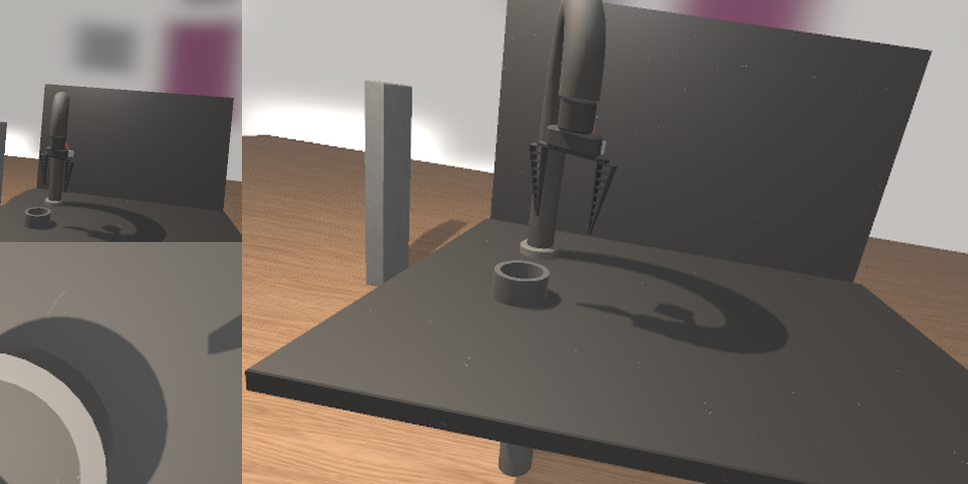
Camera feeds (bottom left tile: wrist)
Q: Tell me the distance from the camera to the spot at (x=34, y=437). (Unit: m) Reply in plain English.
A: The distance from the camera to the spot at (x=34, y=437) is 0.271 meters.
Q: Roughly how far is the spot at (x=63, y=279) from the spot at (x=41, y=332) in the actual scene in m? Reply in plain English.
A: Straight-line distance, the spot at (x=63, y=279) to the spot at (x=41, y=332): 0.026 meters.
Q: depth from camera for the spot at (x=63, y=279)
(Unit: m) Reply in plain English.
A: The depth of the spot at (x=63, y=279) is 0.265 meters.
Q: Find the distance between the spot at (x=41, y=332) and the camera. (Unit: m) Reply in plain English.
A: The spot at (x=41, y=332) appears at a camera distance of 0.267 meters.
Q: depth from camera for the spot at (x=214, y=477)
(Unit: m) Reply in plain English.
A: The depth of the spot at (x=214, y=477) is 0.269 meters.
